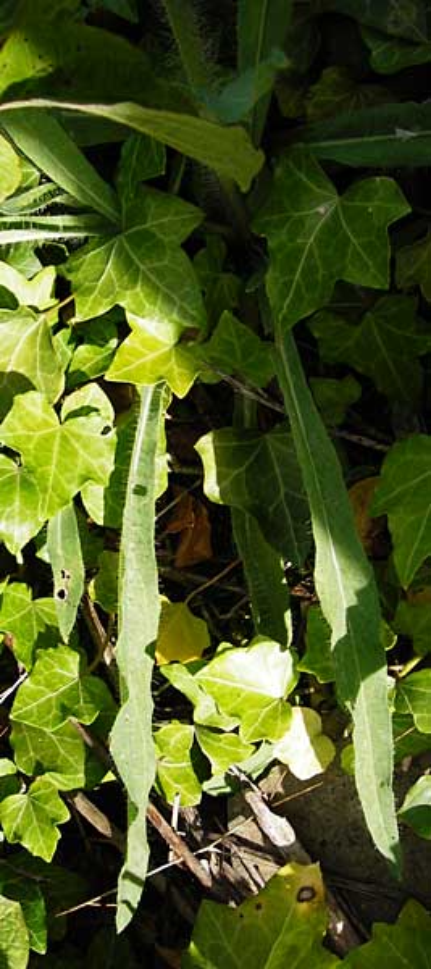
Can you tell how far the long narrow leaf at x=136, y=646 is from the camera? Round it.
=> Roughly 60 cm.
what depth is the dry stick at x=150, y=813 at
Round it.
=> Roughly 68 cm.
What's the depth of the ivy leaf at x=323, y=234 in this frame? Round it.
=> Roughly 58 cm.
what is distance of the surface at x=191, y=614 to the camera
Round it.
=> Roughly 66 cm.
In this image, is the surface at x=278, y=131 over 30 cm away from the camera? Reply YES or NO.
=> YES.
How far does the surface at x=313, y=249 lie from the point of view of this shot? Round it.
=> Roughly 58 cm.
How far away does the surface at x=365, y=120 sit from the point where this was shot? Round it.
=> Roughly 59 cm.
